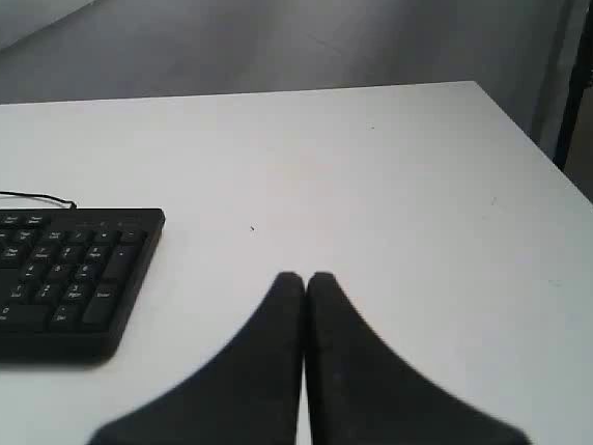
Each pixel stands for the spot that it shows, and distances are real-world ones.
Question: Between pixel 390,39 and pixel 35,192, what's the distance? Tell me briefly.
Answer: About 53.4 centimetres, straight-line.

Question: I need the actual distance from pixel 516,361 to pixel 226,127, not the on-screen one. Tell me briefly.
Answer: 36.3 centimetres or so.

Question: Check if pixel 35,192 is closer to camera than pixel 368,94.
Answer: Yep

